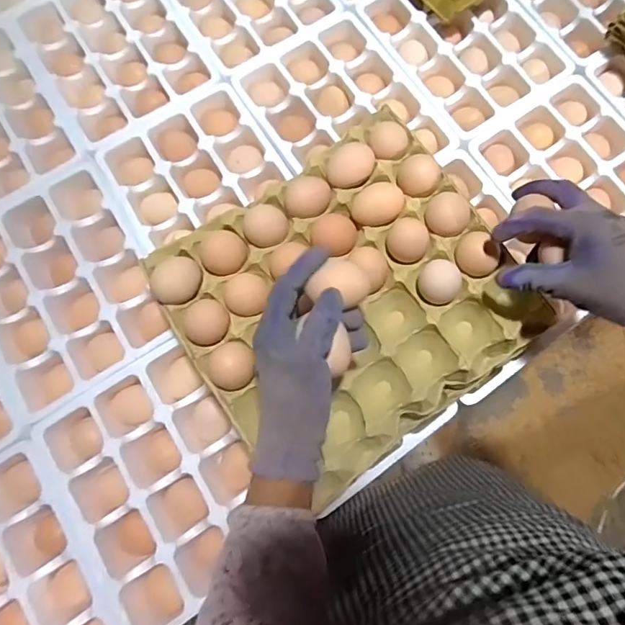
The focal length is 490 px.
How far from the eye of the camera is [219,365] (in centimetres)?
44.6

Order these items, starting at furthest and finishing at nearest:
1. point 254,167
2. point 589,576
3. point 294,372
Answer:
1. point 254,167
2. point 294,372
3. point 589,576

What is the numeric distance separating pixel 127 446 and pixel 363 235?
32.7 cm

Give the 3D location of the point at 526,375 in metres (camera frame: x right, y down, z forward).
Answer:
(0.589, 0.167, 1.276)

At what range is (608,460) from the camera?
4.129 ft

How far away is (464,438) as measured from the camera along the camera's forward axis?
4.222 feet

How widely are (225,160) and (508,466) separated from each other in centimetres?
109.8

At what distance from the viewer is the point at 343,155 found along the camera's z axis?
0.465 meters

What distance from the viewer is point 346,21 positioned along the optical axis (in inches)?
23.23

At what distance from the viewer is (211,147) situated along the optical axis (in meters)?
0.581

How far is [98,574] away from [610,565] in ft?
1.488

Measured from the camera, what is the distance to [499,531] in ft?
1.377

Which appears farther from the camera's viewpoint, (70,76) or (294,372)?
(70,76)

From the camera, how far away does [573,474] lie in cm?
126.2

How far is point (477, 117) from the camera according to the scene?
55.8cm

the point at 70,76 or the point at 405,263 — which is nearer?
the point at 405,263

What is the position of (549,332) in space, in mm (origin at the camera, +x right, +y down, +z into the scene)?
(260, 20, 502)

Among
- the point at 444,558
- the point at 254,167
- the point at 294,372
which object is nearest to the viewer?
the point at 294,372

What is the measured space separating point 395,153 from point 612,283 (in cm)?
23.4

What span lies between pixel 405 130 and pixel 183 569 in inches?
18.94

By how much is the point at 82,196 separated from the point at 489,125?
0.491 meters

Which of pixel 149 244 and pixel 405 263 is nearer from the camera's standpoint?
pixel 405 263

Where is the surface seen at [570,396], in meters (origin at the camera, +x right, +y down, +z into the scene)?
(0.721, 0.229, 1.288)
